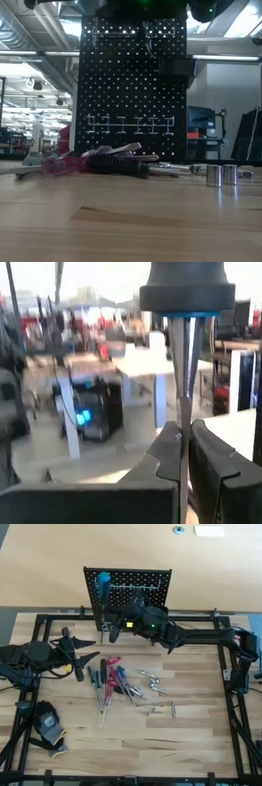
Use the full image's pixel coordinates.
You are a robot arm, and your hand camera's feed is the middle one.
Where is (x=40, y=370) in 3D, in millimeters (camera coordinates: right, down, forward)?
(-667, -167, 1849)

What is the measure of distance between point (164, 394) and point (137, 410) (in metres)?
1.240

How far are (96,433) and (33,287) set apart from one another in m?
3.222

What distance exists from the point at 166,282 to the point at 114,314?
5154mm

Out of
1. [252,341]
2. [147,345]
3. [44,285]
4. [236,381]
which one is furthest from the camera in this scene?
[147,345]

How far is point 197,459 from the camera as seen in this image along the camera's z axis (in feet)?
0.267

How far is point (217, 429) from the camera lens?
35.68 inches

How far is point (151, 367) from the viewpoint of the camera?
2006mm

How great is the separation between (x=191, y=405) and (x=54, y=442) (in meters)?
2.672

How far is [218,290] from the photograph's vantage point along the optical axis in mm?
78

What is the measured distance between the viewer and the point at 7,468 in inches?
17.57

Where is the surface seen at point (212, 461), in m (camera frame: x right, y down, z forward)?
(0.024, 0.020, 0.066)

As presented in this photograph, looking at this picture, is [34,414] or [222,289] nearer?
[222,289]

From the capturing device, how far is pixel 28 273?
13.881 ft

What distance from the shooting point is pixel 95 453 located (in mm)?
2285

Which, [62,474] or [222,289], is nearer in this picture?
[222,289]

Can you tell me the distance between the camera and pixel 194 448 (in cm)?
8.5
